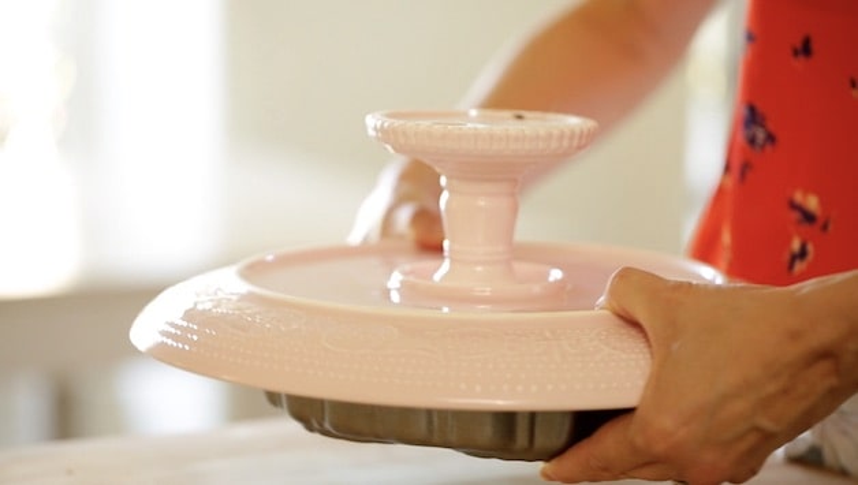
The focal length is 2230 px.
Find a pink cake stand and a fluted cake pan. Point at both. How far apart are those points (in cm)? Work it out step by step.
Pink cake stand: at (426, 299), depth ≈ 121.0 cm
Fluted cake pan: at (447, 425), depth ≈ 111.9 cm
Offset in the image plane ≈ 6.2 cm
Depth offset = 121.0 - 111.9 = 9.1 cm
Total distance = √(offset in the image plane² + depth offset²) = √(6.2² + 9.1²) = 11.0 cm
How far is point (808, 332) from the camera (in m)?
1.093
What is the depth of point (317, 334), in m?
1.113
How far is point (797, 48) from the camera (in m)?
1.509
